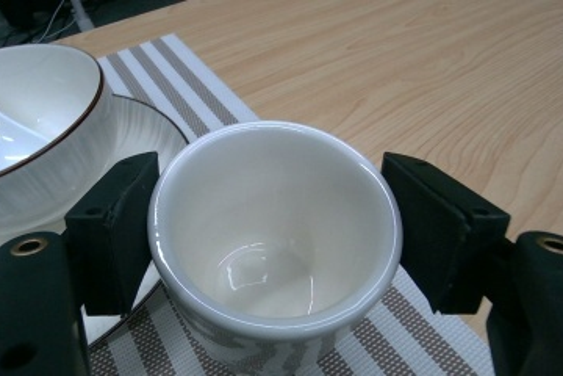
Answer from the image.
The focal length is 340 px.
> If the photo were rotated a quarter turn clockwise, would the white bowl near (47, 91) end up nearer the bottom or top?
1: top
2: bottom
1
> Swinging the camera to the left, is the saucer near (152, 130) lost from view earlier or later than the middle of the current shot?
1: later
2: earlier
1
